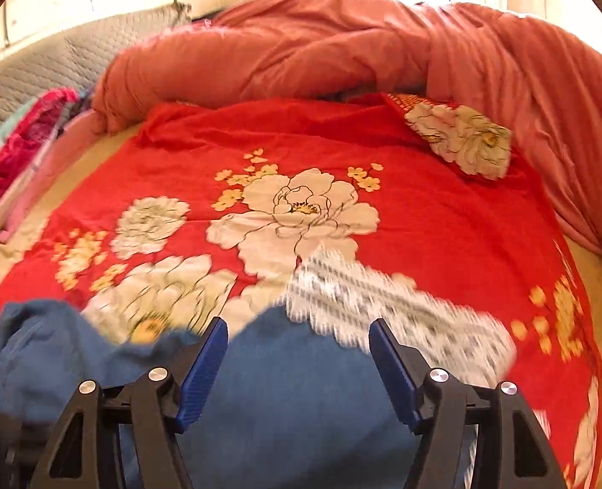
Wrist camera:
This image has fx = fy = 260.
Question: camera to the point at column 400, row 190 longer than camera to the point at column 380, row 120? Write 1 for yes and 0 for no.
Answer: 0

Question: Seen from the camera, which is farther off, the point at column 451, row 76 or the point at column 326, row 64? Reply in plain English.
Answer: Seen from the camera, of the point at column 451, row 76 and the point at column 326, row 64 the further one is the point at column 326, row 64.

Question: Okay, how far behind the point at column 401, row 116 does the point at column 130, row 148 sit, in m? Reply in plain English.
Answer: Along the optical axis, the point at column 130, row 148 lies beyond the point at column 401, row 116 by 0.113 metres.

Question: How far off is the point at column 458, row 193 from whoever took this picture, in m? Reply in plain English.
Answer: Along the camera's viewing axis, the point at column 458, row 193 is 0.275 metres out.

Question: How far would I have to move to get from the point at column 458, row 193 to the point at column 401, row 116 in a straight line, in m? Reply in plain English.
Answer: The Euclidean distance from the point at column 458, row 193 to the point at column 401, row 116 measures 0.147 metres.

